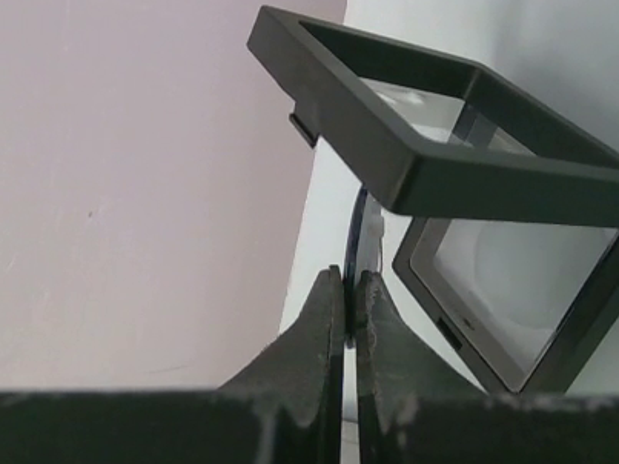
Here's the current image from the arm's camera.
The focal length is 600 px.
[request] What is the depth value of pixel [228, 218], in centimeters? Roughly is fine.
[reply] Approximately 30 centimeters.
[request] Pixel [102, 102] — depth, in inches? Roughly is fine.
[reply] Around 10 inches.
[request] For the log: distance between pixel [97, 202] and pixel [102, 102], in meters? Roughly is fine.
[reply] Around 0.04 meters, point to point.
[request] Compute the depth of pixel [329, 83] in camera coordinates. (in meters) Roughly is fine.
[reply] About 0.10 meters from the camera.
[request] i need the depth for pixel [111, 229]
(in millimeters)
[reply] Its depth is about 276 millimeters.
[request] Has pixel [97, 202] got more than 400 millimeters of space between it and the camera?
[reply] no
